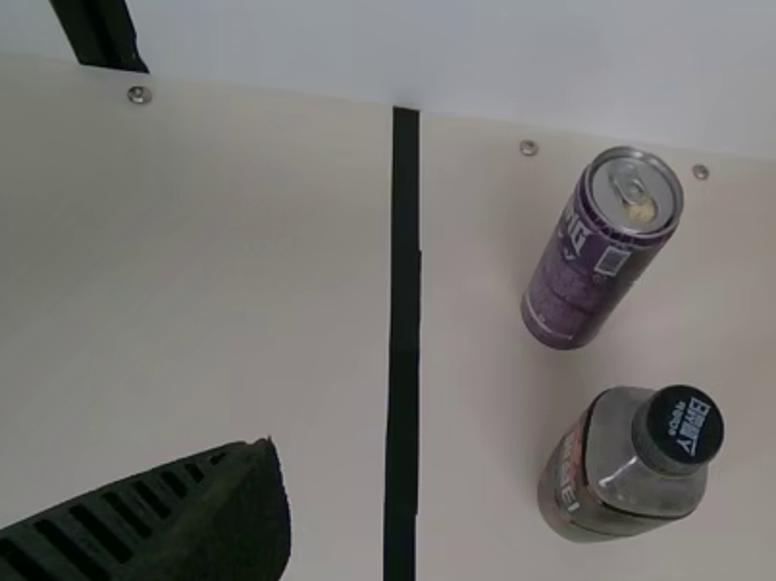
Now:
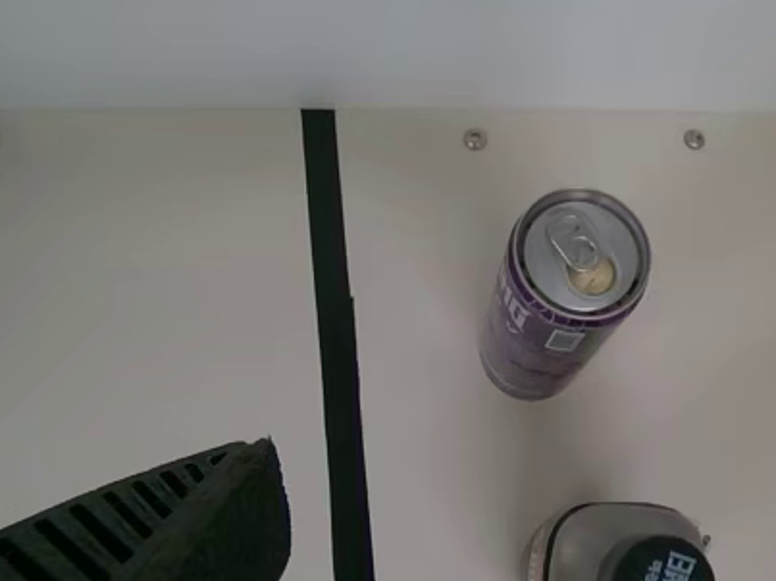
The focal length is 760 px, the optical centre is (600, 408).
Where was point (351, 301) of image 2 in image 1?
[419, 254]
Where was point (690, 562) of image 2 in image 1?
[706, 407]
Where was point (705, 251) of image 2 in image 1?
[706, 256]
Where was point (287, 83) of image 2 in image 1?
[389, 83]
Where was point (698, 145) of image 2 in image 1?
[703, 176]
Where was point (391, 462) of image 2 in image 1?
[442, 384]
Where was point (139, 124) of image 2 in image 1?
[265, 100]
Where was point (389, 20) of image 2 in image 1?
[484, 39]
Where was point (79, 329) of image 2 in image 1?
[198, 246]
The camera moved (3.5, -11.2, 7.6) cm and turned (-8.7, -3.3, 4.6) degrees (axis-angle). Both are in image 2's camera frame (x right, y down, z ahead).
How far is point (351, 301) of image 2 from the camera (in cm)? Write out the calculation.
In image 1: (419, 254)
Lens distortion: small
Without the rotation = (419, 254) rotated by (8.7, 3.3, -4.6) degrees = (441, 146)
Disparity in y = 146 - 301 = -155 px
Pixels from centre = 146 - 408 = -262 px
Depth = (focal length * move down - pixels from centre * move ahead) / disparity = (760 * (-11.2) - (-262) * 7.6) / (-155) = (-8512 - (-1991.2)) / (-155) = -6520.8 / (-155) = 42.1 cm
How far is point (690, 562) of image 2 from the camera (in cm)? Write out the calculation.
In image 1: (706, 407)
Lens distortion: small
Without the rotation = (706, 407) rotated by (8.7, 3.3, -4.6) degrees = (748, 280)
Disparity in y = 280 - 562 = -282 px
Pixels from centre = 280 - 408 = -128 px
Depth = (focal length * move down - pixels from centre * move ahead) / disparity = (760 * (-11.2) - (-128) * 7.6) / (-282) = (-8512 - (-972.8)) / (-282) = -7539.2 / (-282) = 26.7 cm
